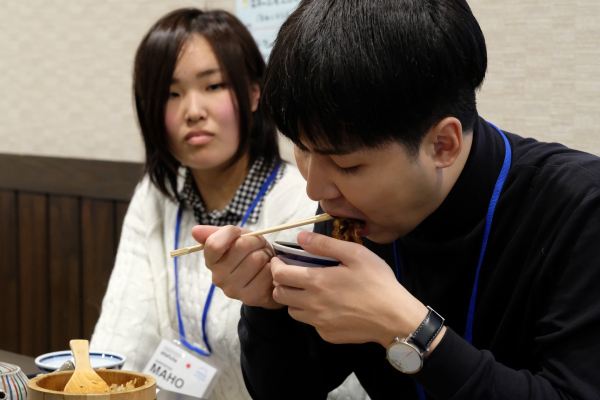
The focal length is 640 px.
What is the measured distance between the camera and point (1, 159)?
11.6ft

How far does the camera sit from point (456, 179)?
109cm

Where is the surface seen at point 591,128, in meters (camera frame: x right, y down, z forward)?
(0.89, -0.22, 1.97)

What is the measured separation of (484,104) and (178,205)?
108cm

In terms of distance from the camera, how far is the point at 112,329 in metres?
2.01

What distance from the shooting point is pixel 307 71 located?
0.93m

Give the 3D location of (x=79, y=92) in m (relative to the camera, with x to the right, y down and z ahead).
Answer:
(-1.15, -0.56, 3.34)

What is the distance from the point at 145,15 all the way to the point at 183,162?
1.32 meters

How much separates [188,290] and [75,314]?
1.48m

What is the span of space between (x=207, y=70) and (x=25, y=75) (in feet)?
6.40

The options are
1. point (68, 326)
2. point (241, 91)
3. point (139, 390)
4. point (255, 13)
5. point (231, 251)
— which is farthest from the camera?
point (68, 326)

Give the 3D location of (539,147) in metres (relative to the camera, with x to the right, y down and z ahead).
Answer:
(0.42, -0.09, 1.12)

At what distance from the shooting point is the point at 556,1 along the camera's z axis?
1.99 metres

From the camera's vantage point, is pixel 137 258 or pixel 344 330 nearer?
pixel 344 330

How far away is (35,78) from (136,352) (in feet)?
6.88

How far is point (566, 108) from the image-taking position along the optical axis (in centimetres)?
200

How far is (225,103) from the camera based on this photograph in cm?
202

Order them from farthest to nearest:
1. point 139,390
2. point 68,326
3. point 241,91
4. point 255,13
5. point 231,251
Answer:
1. point 68,326
2. point 255,13
3. point 241,91
4. point 231,251
5. point 139,390

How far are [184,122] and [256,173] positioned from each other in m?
0.28

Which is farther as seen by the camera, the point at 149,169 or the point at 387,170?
the point at 149,169

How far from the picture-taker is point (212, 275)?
1.18 m

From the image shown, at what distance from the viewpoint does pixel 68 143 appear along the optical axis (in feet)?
11.1

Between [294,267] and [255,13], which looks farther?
[255,13]
